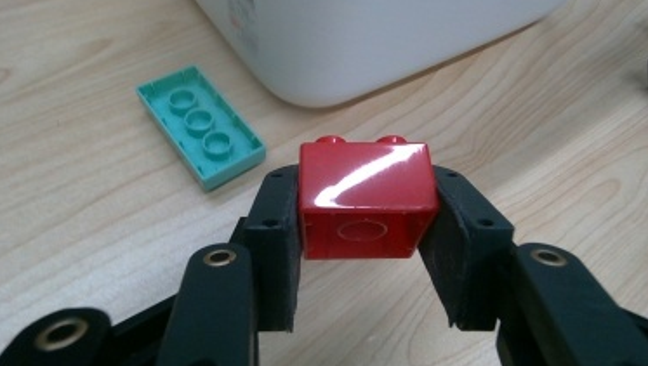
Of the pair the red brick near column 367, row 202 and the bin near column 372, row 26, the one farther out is the bin.
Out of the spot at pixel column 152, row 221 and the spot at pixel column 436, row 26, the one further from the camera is the spot at pixel column 436, row 26.
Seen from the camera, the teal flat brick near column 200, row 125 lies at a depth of 177 mm.
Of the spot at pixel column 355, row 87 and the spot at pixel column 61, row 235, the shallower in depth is the spot at pixel column 61, row 235.
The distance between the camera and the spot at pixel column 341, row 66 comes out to 169 mm.
